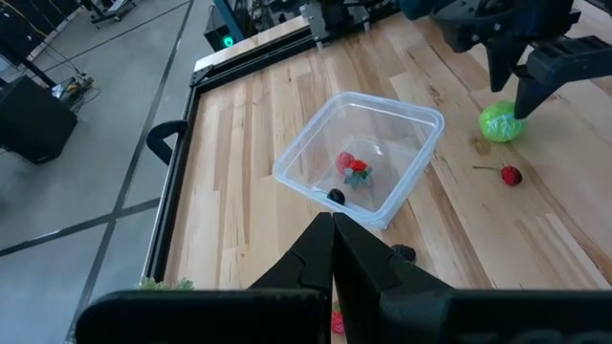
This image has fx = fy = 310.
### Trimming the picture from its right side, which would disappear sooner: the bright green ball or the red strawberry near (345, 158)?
the bright green ball

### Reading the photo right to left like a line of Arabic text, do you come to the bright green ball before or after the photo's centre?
before

